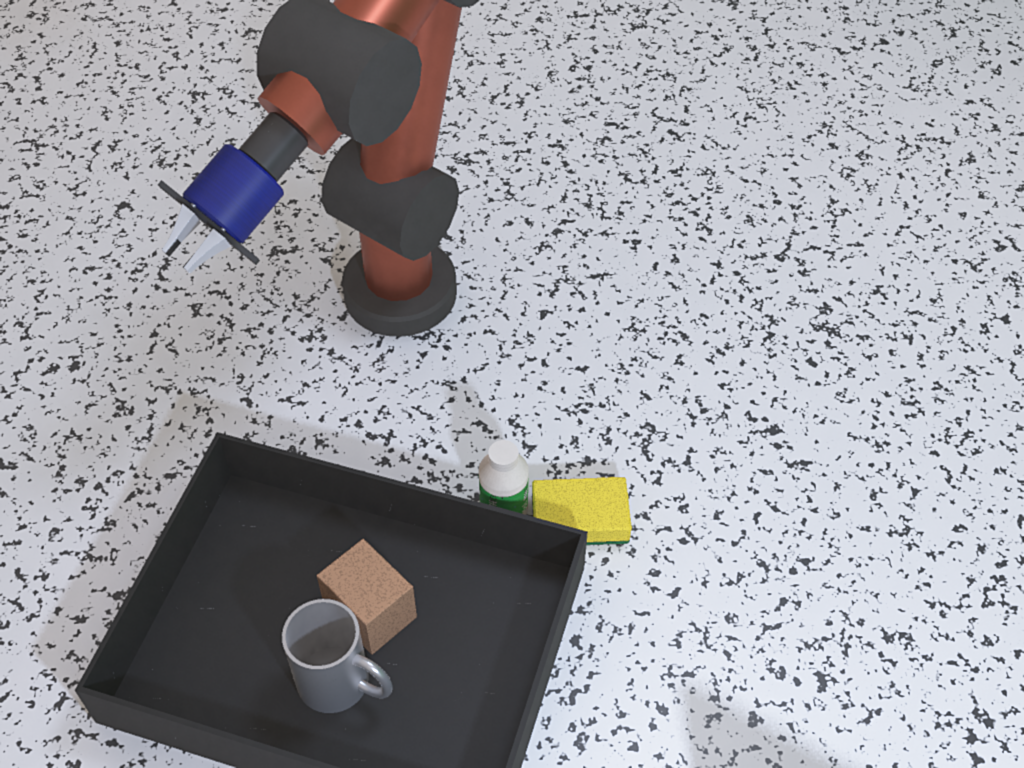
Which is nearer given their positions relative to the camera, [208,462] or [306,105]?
[306,105]

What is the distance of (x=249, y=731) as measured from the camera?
1225 mm

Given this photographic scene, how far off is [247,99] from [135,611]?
0.81m

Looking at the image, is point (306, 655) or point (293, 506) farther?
point (293, 506)

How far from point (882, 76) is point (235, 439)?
3.433 feet

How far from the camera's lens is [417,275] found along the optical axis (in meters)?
1.49

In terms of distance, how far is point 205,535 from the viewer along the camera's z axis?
4.442ft

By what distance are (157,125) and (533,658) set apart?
923mm

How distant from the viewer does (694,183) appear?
1.68 meters

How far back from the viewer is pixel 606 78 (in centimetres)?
180.0

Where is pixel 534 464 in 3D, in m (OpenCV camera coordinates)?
(0.025, 0.088, 1.411)

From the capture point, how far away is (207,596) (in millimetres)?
1311

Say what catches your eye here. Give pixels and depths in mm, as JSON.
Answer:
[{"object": "sponge", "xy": [586, 506], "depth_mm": 1342}, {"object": "mug", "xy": [325, 644], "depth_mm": 1266}]

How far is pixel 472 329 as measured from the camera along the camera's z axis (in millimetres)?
1527

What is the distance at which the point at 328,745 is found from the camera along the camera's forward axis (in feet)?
3.99

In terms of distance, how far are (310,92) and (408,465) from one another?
0.44 metres

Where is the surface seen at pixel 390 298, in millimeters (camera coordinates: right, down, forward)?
(-141, -99, 1504)

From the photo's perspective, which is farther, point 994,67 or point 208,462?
point 994,67
